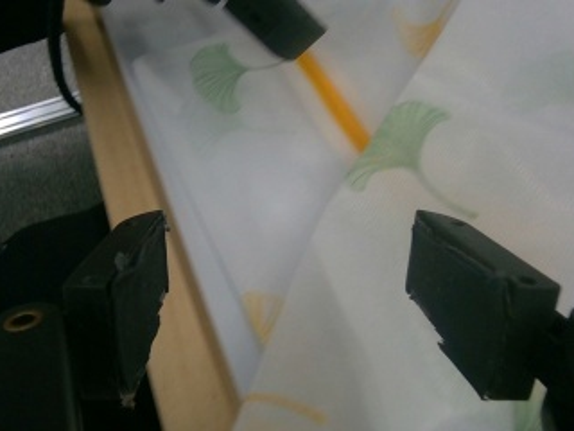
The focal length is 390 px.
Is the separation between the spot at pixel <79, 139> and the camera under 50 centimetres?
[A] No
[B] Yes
A
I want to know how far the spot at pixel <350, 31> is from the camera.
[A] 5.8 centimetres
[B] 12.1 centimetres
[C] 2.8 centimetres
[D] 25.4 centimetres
D
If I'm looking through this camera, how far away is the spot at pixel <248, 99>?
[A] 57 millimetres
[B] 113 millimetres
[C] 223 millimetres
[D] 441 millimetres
C
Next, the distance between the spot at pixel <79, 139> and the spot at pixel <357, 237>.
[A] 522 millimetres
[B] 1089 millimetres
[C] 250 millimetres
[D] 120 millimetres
B
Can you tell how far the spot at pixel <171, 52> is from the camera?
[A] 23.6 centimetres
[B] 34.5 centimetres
A
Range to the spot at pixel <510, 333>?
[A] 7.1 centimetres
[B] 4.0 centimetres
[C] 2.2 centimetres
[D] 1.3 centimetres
A
